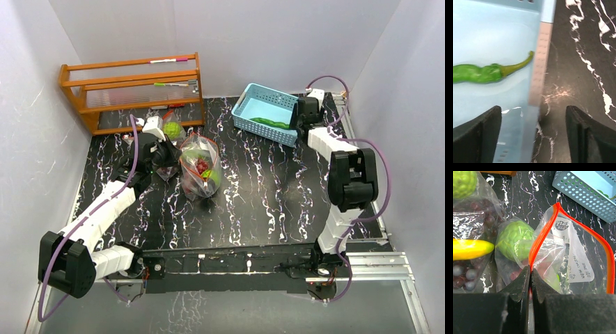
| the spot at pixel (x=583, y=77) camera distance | 0.250 m |
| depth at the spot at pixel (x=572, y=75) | 0.250 m |
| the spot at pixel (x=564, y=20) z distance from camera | 0.261 m |
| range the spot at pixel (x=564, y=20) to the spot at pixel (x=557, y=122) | 0.145 m |
